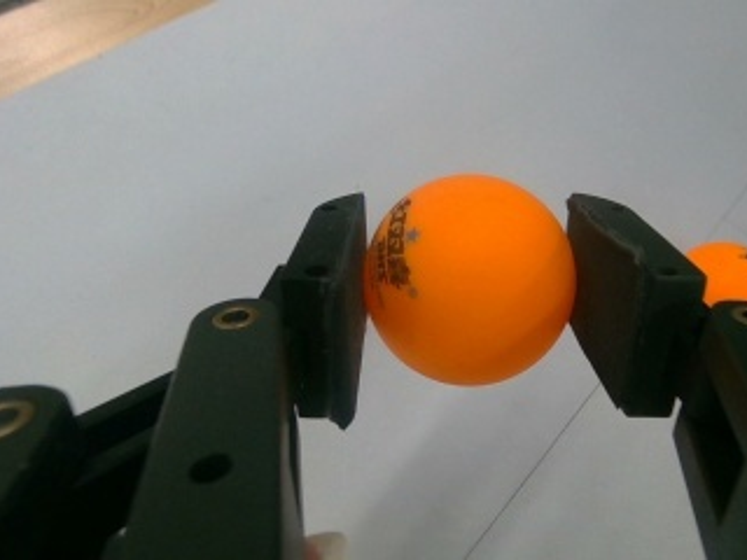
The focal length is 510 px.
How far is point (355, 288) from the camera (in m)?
0.095
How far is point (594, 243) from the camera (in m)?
0.096
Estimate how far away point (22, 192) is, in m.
0.223
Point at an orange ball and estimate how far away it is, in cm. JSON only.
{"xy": [470, 264], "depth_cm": 8.9}
